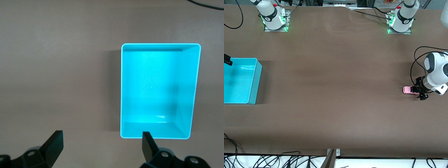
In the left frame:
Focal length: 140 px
how far is the bin at x=185, y=94 away from the gripper tips
(in inches)
14.6 inches
